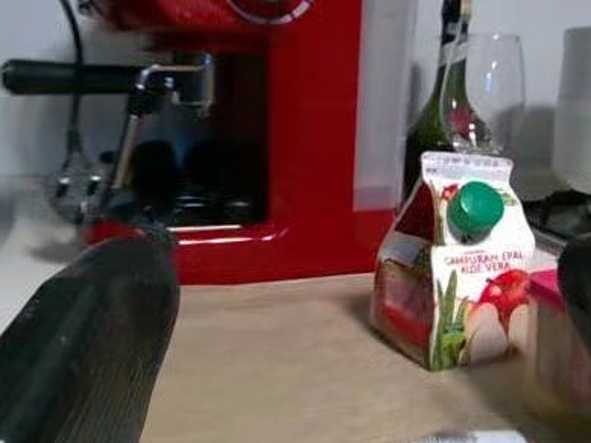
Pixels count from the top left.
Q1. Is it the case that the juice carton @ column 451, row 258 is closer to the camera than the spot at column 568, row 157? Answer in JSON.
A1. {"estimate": true}

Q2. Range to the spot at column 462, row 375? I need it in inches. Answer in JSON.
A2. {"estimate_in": 13.1}

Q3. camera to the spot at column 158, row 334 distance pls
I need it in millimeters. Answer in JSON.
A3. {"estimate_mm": 93}

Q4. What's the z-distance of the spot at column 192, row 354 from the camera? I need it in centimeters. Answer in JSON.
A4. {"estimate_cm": 35.1}

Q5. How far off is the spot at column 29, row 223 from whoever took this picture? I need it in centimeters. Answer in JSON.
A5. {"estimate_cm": 59.3}

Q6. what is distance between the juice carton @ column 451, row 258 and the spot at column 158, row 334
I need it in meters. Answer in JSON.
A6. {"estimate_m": 0.266}

